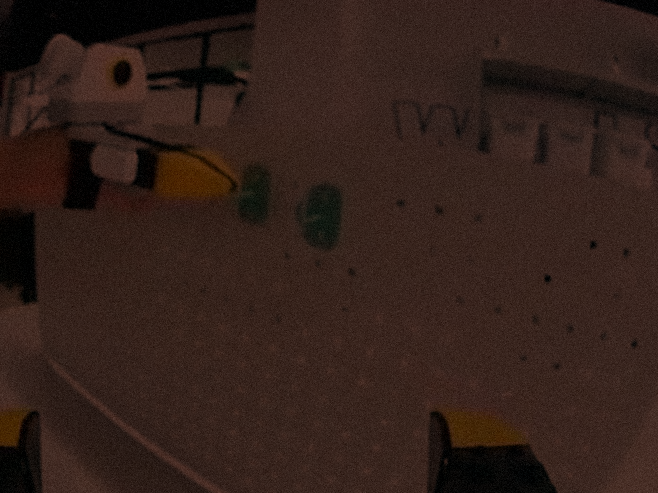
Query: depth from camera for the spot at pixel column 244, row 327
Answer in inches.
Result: 12.5
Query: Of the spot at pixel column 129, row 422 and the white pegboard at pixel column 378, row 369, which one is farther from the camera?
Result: spot at pixel column 129, row 422
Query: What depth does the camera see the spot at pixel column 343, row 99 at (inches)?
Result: 102.5
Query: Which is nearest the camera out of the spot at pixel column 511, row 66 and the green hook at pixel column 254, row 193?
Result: green hook at pixel column 254, row 193
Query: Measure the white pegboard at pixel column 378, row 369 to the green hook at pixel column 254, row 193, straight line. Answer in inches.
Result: 6.2
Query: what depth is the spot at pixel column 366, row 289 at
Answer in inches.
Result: 10.7
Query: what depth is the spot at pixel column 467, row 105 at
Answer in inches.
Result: 96.0
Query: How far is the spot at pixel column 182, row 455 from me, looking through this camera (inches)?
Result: 15.0
